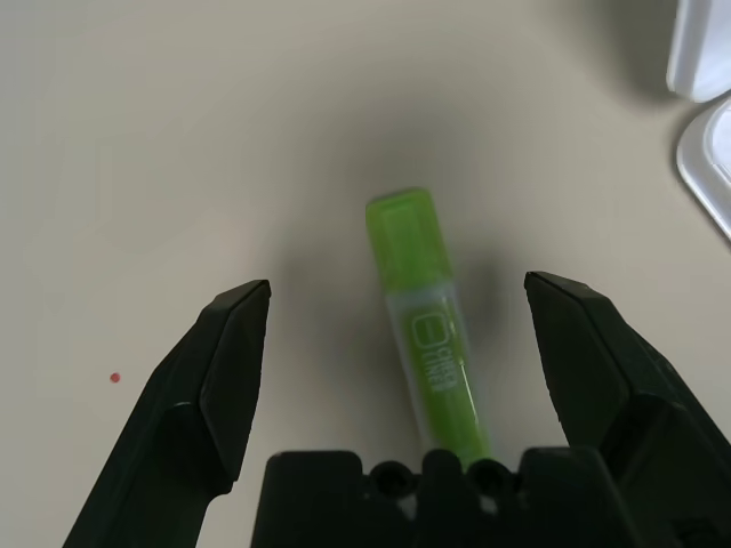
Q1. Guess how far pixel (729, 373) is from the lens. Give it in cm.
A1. 14.7

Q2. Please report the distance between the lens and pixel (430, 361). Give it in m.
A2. 0.152

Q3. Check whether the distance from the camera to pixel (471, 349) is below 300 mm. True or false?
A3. True.

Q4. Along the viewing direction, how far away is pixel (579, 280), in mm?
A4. 154

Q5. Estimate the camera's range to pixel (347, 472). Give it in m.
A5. 0.065

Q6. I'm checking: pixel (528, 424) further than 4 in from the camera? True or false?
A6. True.

